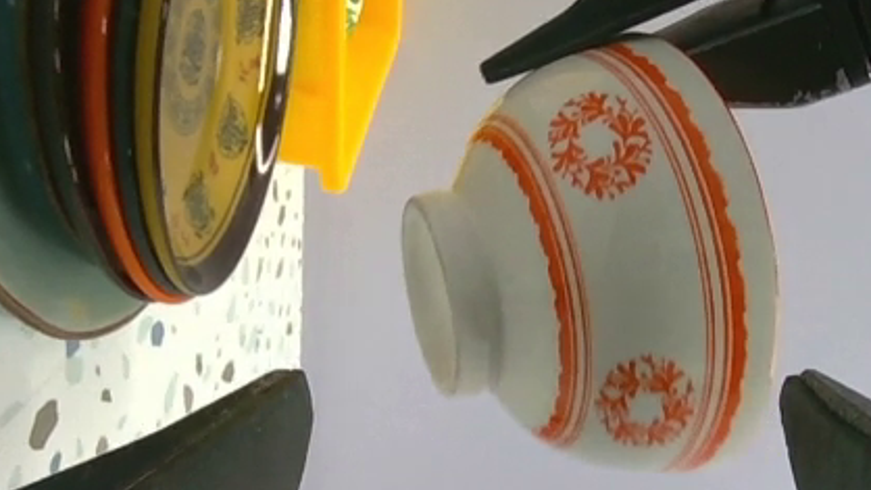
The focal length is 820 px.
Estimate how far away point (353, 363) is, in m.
0.760
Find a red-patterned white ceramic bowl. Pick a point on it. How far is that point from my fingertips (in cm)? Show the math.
Where the fingertips would meet: pixel (540, 384), depth ≈ 14.9 cm
Red-patterned white ceramic bowl: pixel (594, 263), depth ≈ 17.0 cm
Ahead = object depth - fingertip depth = 17.0 - 14.9 = 2.1 cm
Right of the fingertips ≈ 1.1 cm
Down from the fingertips ≈ -2.2 cm
Straight-line distance = sqrt(ahead^2 + right^2 + down^2) = sqrt(2.1^2 + 1.1^2 + (-2.2)^2) = 3.2 cm
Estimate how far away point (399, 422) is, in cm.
79.0
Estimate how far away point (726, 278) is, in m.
0.165
